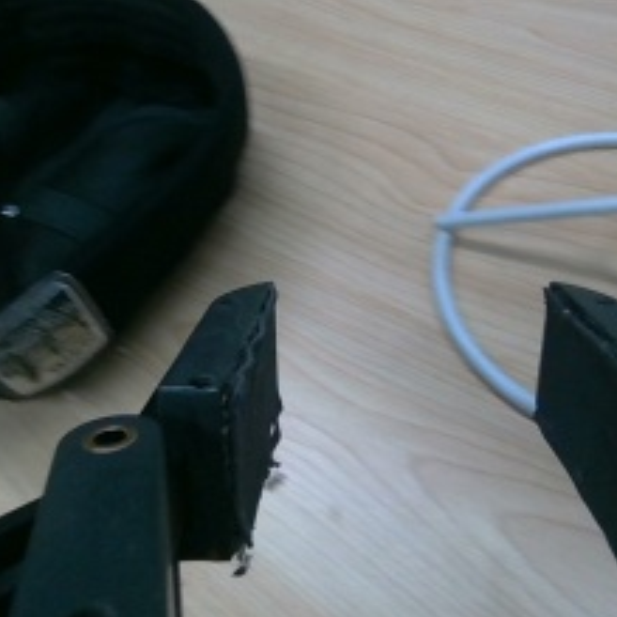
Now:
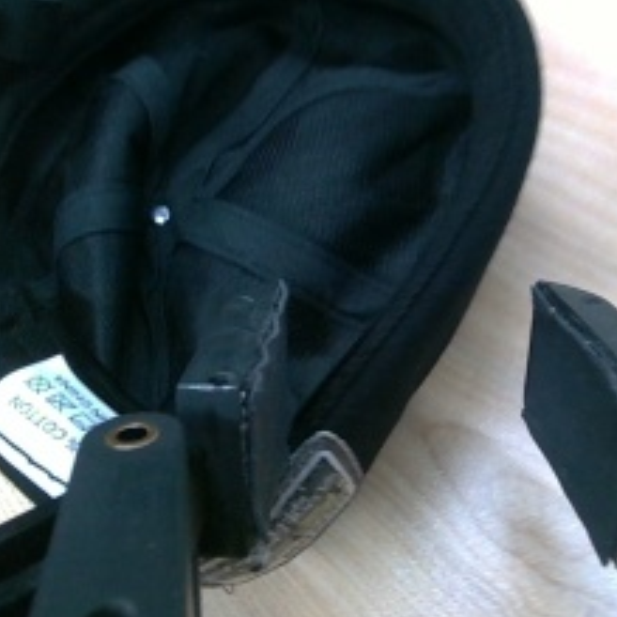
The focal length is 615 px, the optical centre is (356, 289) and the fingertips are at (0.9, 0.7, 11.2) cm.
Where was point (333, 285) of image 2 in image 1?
[119, 238]
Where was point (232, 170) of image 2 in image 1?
[54, 170]
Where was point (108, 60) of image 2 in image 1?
out of view
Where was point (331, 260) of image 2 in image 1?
[118, 222]
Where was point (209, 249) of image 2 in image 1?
[36, 220]
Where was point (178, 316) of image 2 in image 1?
[14, 267]
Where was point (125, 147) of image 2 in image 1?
out of view
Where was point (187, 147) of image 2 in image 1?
[34, 164]
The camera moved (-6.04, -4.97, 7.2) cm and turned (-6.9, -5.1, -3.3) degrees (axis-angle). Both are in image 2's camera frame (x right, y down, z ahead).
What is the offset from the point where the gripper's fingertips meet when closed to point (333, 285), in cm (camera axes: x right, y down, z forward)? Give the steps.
Match in image 1: (119, 238)
Lens distortion: small
Without the rotation = (119, 238) rotated by (6.9, 5.1, 3.3) degrees = (182, 153)
Parallax in x = 182 - 333 = -151 px
Pixels from centre = 182 - 356 = -174 px
Depth = (focal length * move right - pixels from centre * move ahead) / parallax = (615 * (-6.04) - (-174) * 7.2) / (-151) = (-3714.6 - (-1252.8)) / (-151) = -2461.8 / (-151) = 16.3 cm
Right of the camera = (x - centre x) * depth / focal length = (333 - 356) * 16.3 / 615 = -0.6 cm
Down from the camera = (y - centre y) * depth / focal length = (285 - 289) * 16.3 / 615 = -0.1 cm
From the fingertips = (right, down, depth) - fingertips = (-0.6, -0.1, 16.3) - (0.9, 0.7, 11.2) = (-1.5, -0.8, 5.1) cm
Between the fingers? no
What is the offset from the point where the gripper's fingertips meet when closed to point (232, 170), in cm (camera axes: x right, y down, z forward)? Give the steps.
Match in image 1: (54, 170)
Lens distortion: small
Without the rotation = (54, 170) rotated by (6.9, 5.1, 3.3) degrees = (120, 81)
Parallax in x = 120 - 232 = -112 px
Pixels from centre = 120 - 356 = -236 px
Depth = (focal length * move right - pixels from centre * move ahead) / parallax = (615 * (-6.04) - (-236) * 7.2) / (-112) = (-3714.6 - (-1699.2)) / (-112) = -2015.4 / (-112) = 18.0 cm
Right of the camera = (x - centre x) * depth / focal length = (232 - 356) * 18.0 / 615 = -3.6 cm
Down from the camera = (y - centre y) * depth / focal length = (170 - 289) * 18.0 / 615 = -3.5 cm
From the fingertips = (right, down, depth) - fingertips = (-3.6, -3.5, 18.0) - (0.9, 0.7, 11.2) = (-4.5, -4.2, 6.8) cm
Between the fingers? no
